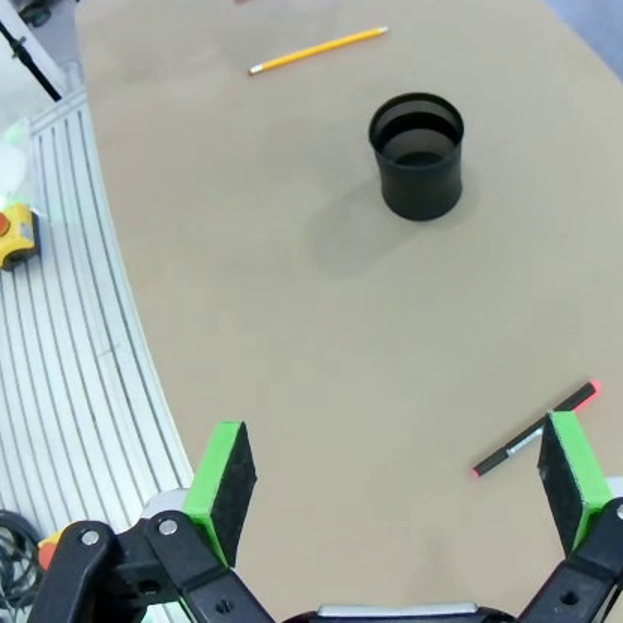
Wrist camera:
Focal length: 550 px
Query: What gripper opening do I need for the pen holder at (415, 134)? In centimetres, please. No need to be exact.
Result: Close to 7 centimetres.
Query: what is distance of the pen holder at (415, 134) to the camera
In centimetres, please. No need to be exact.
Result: The pen holder at (415, 134) sits about 52 centimetres away.
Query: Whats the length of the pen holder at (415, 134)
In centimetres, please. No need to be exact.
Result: Roughly 12 centimetres at its longest.
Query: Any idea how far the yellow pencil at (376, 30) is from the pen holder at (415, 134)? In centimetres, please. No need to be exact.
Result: Around 21 centimetres, point to point.
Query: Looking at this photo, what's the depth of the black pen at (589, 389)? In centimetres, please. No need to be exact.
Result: 45 centimetres, roughly.
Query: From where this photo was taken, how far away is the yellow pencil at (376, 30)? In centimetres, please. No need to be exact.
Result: Its depth is about 63 centimetres.
